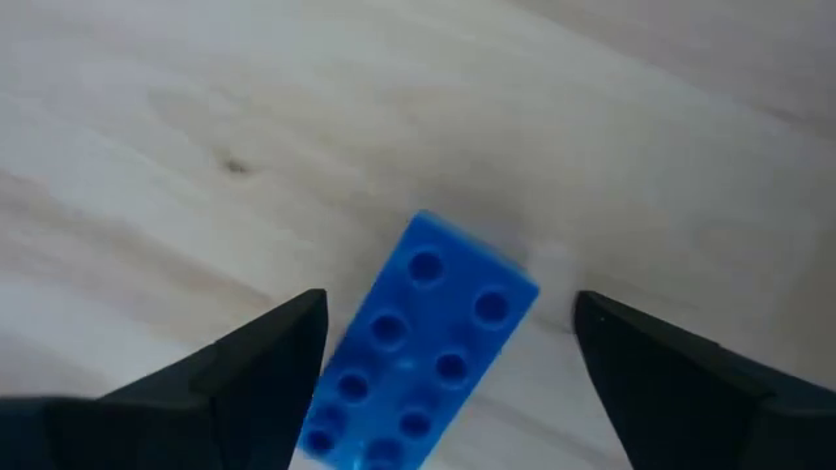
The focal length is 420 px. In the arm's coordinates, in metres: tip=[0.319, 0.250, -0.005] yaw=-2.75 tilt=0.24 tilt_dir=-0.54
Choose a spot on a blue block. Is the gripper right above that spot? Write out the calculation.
Blue block: at (418, 346)
Going straight down, the gripper lands at: (458, 303)
Gap right in the image ~ -0.007 m
Gap up in the image ~ -0.005 m
Image right, in the arm's axes = (cos(yaw), sin(yaw)) = (cos(-2.75), sin(-2.75)) = (-0.924, -0.382)
Image up, in the arm's axes = (-sin(yaw), cos(yaw)) = (0.382, -0.924)
Move = gap right * image right + gap up * image up = -0.007 * (-0.924, -0.382) + (-0.005) * (0.382, -0.924) = (0.005, 0.007) m
New position = tip + move = (0.319, 0.250) + (0.005, 0.007) = (0.324, 0.257) m
Distance to move = sqrt(0.005**2 + 0.007**2) = 0.009 m
Lined up (within 0.02 m)? 0.009 < 0.02, so yes
